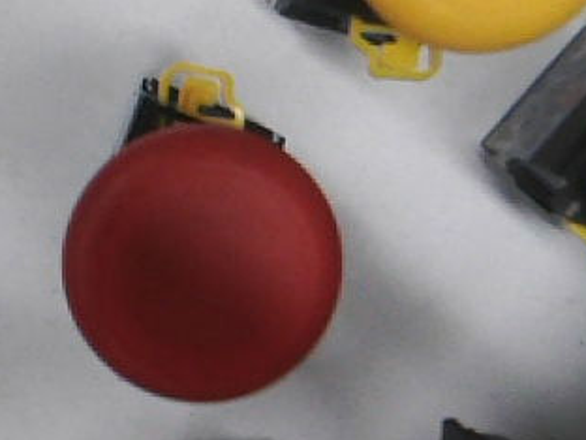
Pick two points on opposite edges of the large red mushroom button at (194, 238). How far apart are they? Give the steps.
Physical span ≈ 3.8 cm
Opposite edges: (90, 180), (331, 315)
Span in the image = √((331 − 90)² + (315 − 180)²) = 276 px
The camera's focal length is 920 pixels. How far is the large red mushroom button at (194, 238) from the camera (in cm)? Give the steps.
Depth = focal length × physical span ÷ span in the image = 920 × 3.8 ÷ 276 = 12.7 cm
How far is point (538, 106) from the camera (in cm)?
18.9
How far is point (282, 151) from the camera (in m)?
0.124
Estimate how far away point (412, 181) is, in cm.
20.1
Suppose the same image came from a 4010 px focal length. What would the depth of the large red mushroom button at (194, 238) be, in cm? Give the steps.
Depth = focal length × physical span ÷ span in the image = 4010 × 3.8 ÷ 276 = 55.2 cm
